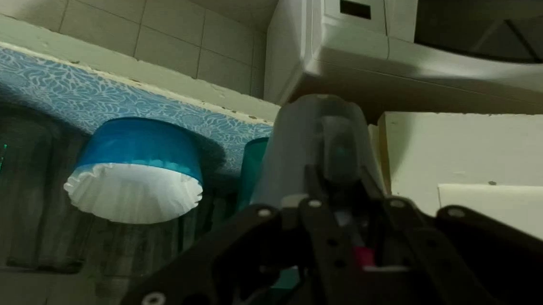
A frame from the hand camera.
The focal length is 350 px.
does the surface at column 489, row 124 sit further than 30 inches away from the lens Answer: No
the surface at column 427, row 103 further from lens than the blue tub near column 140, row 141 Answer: Yes
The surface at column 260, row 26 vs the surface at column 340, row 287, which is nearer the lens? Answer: surface at column 340, row 287
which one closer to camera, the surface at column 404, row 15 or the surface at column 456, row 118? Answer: surface at column 456, row 118
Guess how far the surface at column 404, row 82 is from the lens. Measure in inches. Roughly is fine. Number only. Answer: 17
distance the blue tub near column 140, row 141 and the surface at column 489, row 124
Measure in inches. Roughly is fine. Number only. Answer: 13
